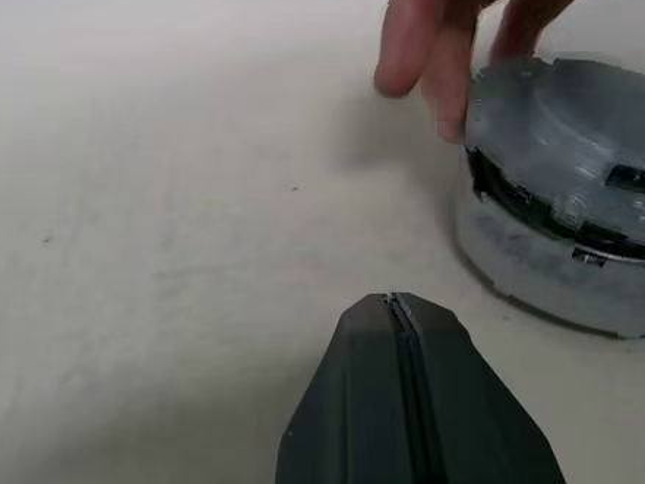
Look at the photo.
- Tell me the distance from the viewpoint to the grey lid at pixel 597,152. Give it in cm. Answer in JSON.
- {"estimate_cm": 14.4}
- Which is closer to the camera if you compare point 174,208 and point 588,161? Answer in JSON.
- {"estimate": "point 588,161"}
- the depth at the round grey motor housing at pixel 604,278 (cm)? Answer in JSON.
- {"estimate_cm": 13.9}
